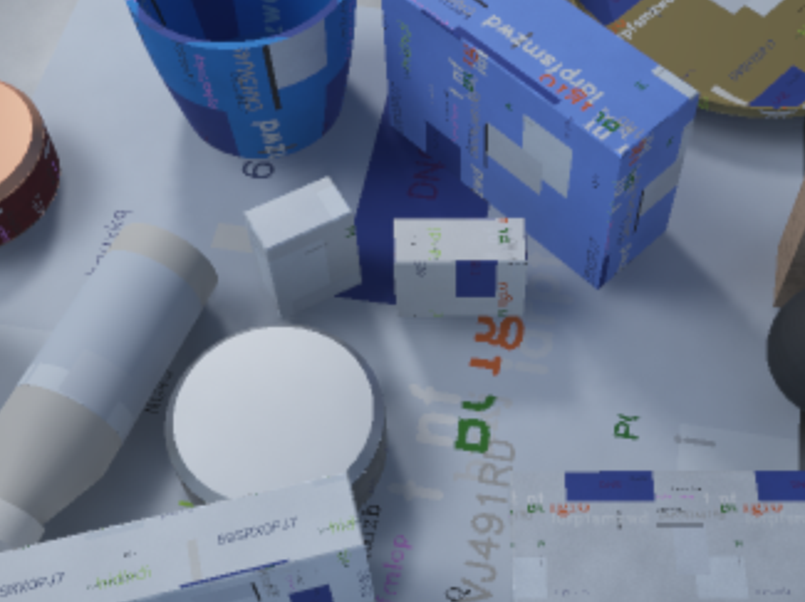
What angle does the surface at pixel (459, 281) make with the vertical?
approx. 0°
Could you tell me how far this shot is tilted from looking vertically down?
approx. 33°
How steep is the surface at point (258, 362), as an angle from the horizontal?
approx. 0°
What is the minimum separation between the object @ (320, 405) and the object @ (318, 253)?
approx. 0.021 meters
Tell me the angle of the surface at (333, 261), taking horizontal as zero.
approx. 90°
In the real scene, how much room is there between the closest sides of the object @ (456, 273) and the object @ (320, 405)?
approx. 0.036 meters
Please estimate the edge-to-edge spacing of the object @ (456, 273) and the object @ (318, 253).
approx. 0.016 meters
